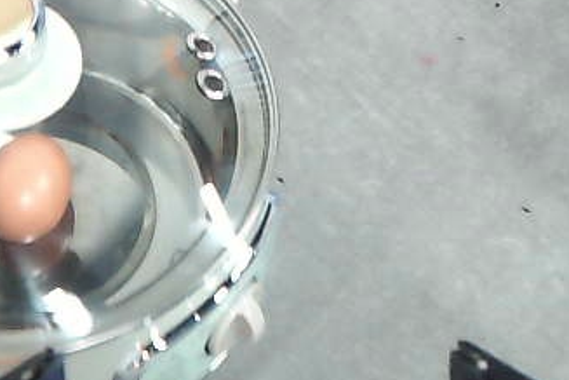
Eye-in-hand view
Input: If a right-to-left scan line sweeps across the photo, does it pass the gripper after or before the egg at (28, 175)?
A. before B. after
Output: A. before
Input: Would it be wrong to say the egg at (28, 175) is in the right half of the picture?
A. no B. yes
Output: B. yes
